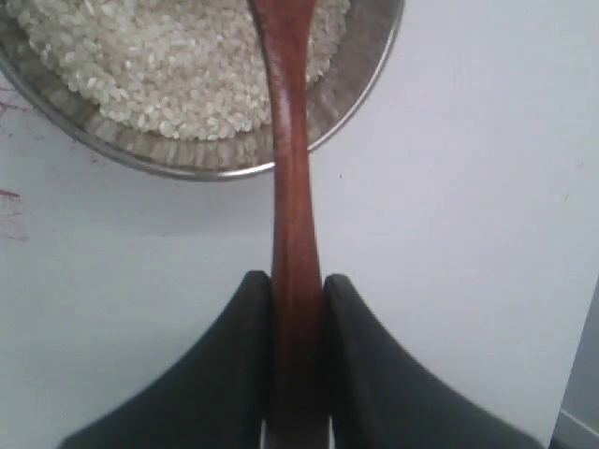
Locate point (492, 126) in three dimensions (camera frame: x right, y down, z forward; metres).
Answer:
(0.134, -0.053, 0.320)

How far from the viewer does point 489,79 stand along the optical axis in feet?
1.016

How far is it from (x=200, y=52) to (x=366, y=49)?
0.067 meters

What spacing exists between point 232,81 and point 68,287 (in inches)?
4.85

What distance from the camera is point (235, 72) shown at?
0.633 ft

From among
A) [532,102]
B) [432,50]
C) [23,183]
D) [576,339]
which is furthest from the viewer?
[576,339]

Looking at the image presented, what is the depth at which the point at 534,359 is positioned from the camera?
39.8 centimetres

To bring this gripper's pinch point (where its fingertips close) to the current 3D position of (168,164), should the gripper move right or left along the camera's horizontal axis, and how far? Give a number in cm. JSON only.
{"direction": "left", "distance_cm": 4.7}

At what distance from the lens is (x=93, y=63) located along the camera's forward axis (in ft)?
0.528

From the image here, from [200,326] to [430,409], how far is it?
20.4 centimetres

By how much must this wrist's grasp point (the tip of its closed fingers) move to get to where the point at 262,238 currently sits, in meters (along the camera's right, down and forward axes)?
(-0.020, -0.012, 0.138)

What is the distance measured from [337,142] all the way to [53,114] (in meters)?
0.157

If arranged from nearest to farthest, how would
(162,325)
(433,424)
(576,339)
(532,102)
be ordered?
(433,424), (162,325), (532,102), (576,339)

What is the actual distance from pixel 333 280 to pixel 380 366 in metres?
0.037

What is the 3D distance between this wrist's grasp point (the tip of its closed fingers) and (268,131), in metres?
0.101

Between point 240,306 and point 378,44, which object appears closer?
point 240,306

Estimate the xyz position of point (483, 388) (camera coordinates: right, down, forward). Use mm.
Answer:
(149, 149, 374)

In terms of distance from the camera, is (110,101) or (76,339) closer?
(110,101)

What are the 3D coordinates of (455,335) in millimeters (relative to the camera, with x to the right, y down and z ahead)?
(117, 98, 346)

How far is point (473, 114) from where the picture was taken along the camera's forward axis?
30.9 cm

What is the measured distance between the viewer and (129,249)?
227 millimetres

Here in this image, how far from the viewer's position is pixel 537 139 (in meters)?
0.344

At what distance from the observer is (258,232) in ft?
0.840

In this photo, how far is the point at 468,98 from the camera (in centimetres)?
30.5

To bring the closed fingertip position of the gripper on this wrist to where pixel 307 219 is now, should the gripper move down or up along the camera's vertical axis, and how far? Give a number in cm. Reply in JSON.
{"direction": "up", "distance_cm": 2.8}

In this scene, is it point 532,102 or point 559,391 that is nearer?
point 532,102

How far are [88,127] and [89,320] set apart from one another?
0.371ft
